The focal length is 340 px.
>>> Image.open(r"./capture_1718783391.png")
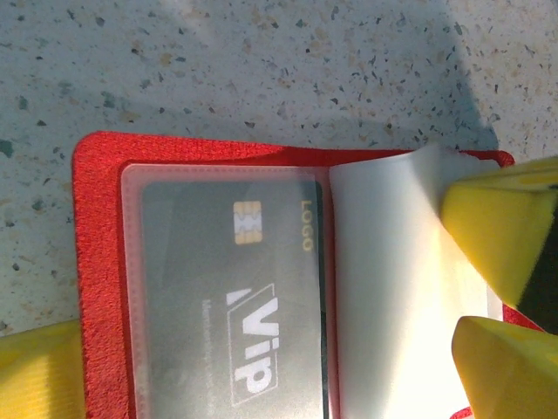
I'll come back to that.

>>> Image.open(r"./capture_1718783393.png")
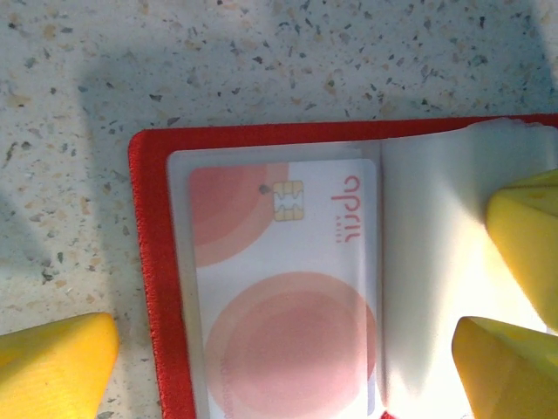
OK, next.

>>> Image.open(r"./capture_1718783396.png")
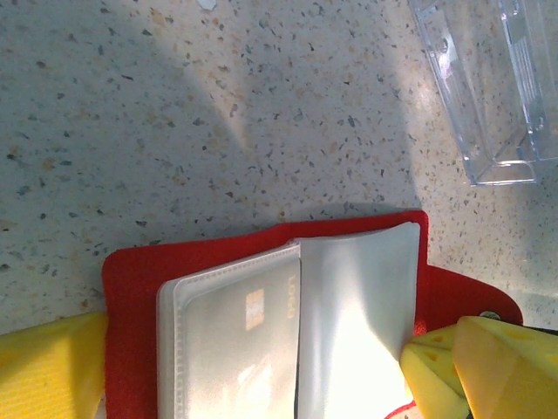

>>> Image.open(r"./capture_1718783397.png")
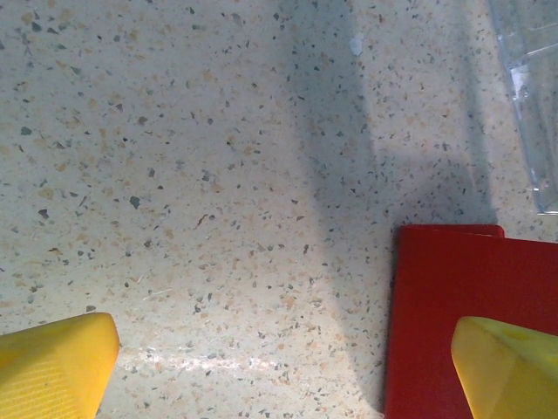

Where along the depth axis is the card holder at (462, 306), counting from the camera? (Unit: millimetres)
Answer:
148
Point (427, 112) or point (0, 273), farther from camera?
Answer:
point (427, 112)
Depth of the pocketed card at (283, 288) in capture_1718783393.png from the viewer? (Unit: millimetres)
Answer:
100
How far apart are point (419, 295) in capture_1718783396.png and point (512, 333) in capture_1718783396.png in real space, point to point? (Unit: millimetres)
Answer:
99
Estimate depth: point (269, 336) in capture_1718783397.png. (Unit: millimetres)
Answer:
147
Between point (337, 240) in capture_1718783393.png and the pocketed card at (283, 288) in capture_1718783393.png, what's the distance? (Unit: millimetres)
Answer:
22
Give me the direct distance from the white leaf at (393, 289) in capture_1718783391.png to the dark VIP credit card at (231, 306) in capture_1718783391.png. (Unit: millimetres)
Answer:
50
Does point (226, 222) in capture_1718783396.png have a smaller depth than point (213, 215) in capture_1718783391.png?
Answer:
No.
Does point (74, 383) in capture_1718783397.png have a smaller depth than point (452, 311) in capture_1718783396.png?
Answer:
Yes.
